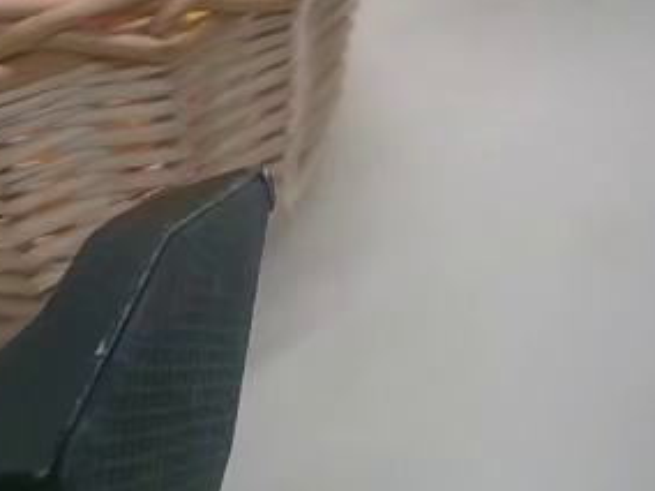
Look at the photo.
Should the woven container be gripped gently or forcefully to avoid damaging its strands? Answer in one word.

Gently

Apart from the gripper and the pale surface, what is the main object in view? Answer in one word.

Basket

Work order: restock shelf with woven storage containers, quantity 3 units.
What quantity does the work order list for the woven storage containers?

3 units

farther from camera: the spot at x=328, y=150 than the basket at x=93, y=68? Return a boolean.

true

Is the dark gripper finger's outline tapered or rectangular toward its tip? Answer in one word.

Tapered

